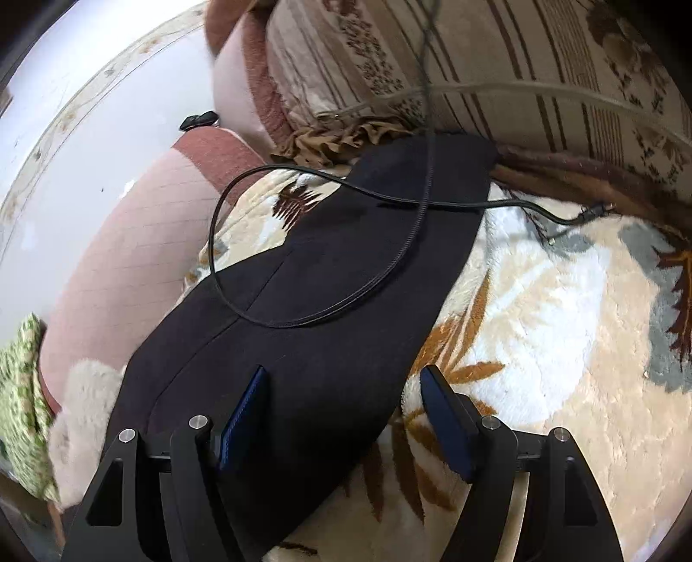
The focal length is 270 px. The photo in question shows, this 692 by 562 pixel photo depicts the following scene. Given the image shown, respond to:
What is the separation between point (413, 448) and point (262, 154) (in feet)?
1.67

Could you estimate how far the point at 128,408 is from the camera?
125mm

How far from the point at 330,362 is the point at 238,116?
529 millimetres

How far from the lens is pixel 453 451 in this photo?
2.83 inches

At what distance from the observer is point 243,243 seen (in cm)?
33.5

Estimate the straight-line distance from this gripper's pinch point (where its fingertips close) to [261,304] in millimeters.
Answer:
68

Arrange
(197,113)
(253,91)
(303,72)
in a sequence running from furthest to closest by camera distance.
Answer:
(197,113)
(253,91)
(303,72)

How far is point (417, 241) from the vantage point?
0.441ft

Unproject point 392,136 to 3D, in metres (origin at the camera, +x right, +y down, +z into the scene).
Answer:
(0.057, -0.180, 0.254)

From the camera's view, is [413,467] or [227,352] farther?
[227,352]

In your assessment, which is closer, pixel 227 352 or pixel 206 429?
pixel 206 429

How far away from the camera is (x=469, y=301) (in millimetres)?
127

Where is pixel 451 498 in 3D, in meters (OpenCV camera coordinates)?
(0.045, 0.083, 0.080)

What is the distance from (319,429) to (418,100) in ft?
0.94

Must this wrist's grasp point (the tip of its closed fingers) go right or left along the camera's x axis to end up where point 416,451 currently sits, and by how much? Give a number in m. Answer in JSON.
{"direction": "right", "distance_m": 0.034}

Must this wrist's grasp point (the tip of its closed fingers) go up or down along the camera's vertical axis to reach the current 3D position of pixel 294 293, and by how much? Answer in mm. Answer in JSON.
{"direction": "up", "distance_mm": 39}

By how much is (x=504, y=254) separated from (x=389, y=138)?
0.20 meters

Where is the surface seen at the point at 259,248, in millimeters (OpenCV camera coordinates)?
(-98, -59, 302)

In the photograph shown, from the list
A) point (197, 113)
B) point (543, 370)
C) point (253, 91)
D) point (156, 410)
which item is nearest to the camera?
point (543, 370)

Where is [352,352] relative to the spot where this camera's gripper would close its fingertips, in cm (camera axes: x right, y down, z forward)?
(0.4, -1.1, -0.8)

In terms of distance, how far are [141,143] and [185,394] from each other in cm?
70.8

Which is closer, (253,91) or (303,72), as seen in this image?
(303,72)

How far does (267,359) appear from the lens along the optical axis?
13.2cm

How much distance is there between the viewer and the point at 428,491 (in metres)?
0.09

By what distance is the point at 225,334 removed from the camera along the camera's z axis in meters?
0.15

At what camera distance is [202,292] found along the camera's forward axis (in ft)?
0.61

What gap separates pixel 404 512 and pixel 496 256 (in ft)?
0.47
